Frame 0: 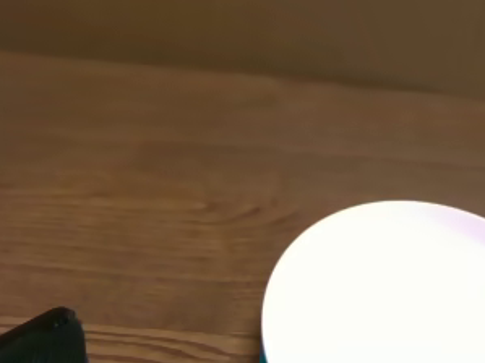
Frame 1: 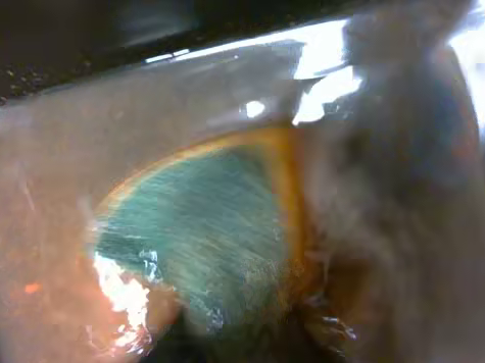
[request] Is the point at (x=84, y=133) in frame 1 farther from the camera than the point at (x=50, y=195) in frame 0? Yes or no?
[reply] no
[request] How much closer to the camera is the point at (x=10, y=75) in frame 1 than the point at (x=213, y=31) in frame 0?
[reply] 19.6 in
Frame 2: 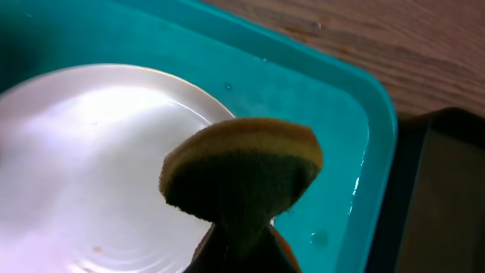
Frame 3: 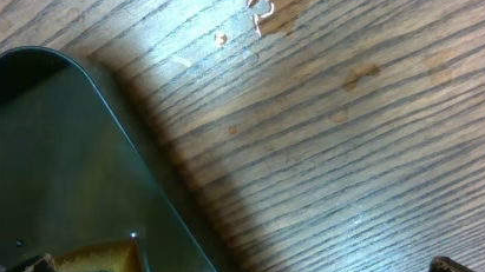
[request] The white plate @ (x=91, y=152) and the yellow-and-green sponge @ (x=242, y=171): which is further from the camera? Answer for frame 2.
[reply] the white plate
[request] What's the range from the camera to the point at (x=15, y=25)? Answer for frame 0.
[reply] 25.1 in
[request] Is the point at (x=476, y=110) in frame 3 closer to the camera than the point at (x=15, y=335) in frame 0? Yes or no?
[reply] no
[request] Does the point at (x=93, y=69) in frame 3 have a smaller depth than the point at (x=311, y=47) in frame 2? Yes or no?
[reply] yes
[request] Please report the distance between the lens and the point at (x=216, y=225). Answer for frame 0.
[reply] 15.2 in
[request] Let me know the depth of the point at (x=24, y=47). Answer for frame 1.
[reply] 3.2 in
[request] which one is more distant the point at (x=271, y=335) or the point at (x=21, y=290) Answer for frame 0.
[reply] the point at (x=21, y=290)
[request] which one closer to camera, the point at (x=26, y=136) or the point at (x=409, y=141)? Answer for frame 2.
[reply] the point at (x=26, y=136)
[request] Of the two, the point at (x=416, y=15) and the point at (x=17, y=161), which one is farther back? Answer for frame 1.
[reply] the point at (x=17, y=161)
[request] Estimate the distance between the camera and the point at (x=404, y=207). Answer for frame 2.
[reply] 6.4 in
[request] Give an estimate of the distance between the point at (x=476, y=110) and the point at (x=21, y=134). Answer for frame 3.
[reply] 8.6 in
